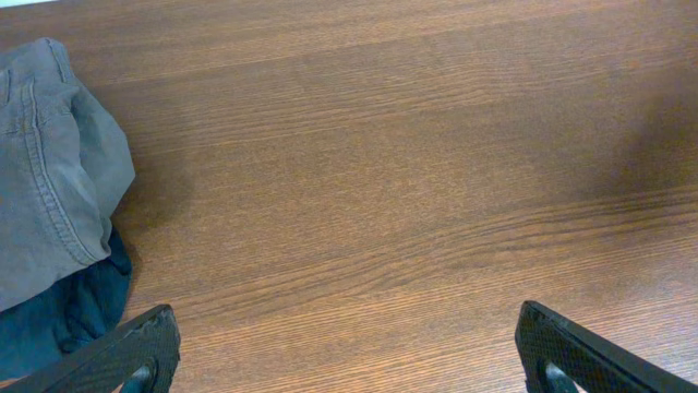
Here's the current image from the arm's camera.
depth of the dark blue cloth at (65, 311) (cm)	27.0
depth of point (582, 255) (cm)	32.3
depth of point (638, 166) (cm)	35.8
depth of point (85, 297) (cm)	27.8
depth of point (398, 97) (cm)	38.6
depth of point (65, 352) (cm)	27.0
